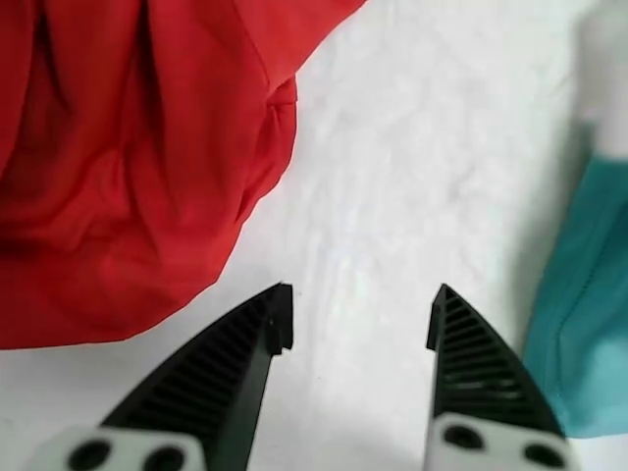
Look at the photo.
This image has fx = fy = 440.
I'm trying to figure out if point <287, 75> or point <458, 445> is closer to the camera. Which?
point <458, 445>
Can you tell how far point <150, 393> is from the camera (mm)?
about 88 mm
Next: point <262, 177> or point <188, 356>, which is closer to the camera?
point <188, 356>
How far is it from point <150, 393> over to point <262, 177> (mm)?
about 91 mm
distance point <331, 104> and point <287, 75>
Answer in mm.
about 25 mm
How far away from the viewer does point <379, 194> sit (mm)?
about 177 mm
